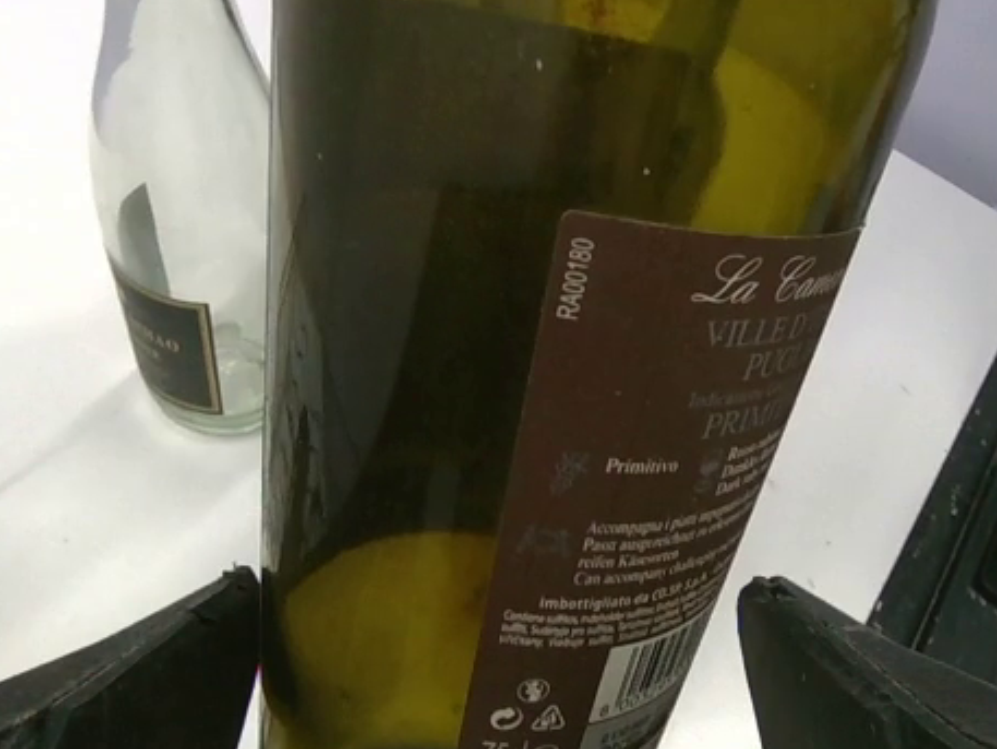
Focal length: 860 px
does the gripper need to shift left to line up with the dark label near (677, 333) Nope
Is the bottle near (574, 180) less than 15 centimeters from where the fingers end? Yep
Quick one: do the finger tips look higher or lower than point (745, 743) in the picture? Higher
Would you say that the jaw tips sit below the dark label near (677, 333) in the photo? Yep
